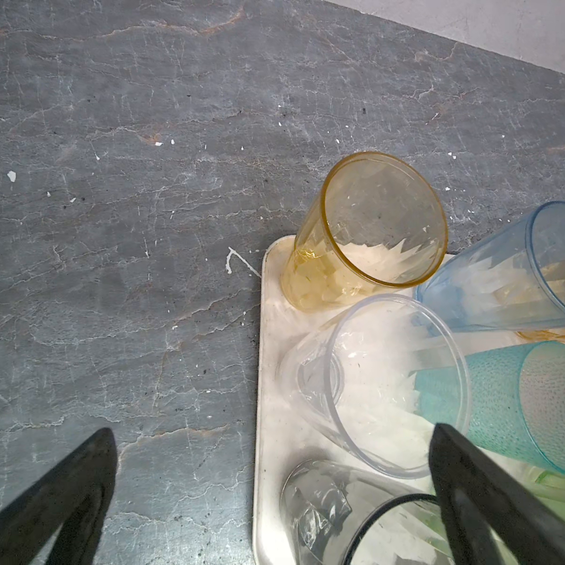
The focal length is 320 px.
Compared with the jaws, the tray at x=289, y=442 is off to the right.
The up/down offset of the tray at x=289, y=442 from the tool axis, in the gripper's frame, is 15.7 cm down.
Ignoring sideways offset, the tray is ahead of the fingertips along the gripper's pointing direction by 11.7 cm.
